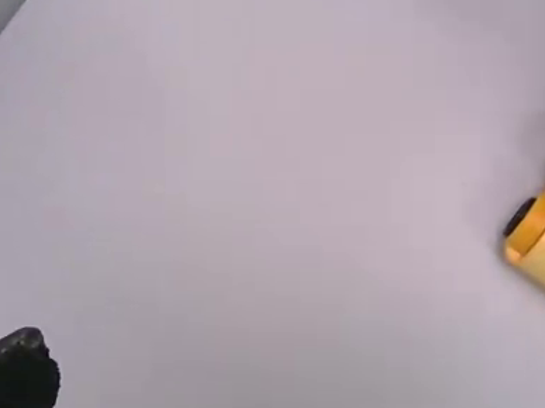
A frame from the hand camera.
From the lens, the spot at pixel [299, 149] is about 13.7 inches away.
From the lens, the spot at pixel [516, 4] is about 12.9 inches away.
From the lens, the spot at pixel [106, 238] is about 14.5 inches away.
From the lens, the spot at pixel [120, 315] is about 14.1 inches away.
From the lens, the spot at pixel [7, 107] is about 16.0 inches away.
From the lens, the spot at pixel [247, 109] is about 14.2 inches away.
